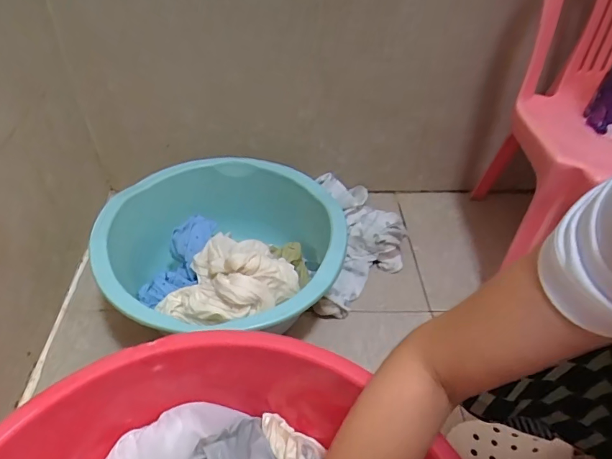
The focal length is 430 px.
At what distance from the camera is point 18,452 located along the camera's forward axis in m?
0.398

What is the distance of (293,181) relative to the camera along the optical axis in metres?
0.753

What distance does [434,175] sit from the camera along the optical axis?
100.4 centimetres

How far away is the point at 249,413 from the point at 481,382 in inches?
12.49

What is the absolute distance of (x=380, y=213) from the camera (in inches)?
33.09

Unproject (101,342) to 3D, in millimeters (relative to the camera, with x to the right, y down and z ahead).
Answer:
(-327, 180, 673)

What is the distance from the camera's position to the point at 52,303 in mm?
674

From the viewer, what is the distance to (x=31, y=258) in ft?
2.049

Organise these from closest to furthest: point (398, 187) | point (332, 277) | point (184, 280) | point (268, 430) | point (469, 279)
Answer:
1. point (268, 430)
2. point (332, 277)
3. point (184, 280)
4. point (469, 279)
5. point (398, 187)

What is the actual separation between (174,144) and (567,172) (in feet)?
2.266

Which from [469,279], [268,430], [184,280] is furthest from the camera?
[469,279]

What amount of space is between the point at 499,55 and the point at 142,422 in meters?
0.885

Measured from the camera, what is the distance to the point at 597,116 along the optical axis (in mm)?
690

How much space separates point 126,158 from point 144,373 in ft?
1.758

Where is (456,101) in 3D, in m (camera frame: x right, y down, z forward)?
(0.308, -0.265, 0.915)

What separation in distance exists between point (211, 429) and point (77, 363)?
266 millimetres

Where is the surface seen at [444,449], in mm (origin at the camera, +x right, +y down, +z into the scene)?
(125, 199, 401)

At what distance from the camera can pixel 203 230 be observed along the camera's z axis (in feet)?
2.303

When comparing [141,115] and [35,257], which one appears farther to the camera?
[141,115]

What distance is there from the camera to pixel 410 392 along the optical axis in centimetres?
35.0

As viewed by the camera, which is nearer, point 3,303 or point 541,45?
point 3,303

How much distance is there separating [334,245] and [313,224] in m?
0.170

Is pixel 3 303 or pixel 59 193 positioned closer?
pixel 3 303
